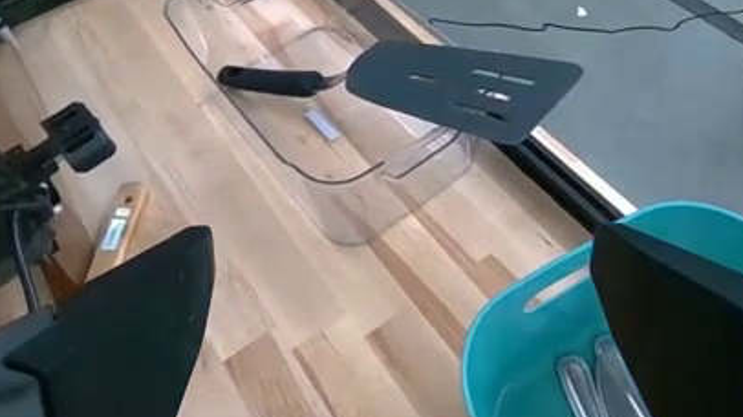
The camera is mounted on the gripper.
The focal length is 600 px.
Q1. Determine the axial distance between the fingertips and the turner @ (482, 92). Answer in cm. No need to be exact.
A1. 28 centimeters

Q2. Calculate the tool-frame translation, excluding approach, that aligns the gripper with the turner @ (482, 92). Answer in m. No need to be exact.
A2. 0.07 meters to the right and 0.05 meters down

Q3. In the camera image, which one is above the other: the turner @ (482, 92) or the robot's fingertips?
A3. the turner @ (482, 92)

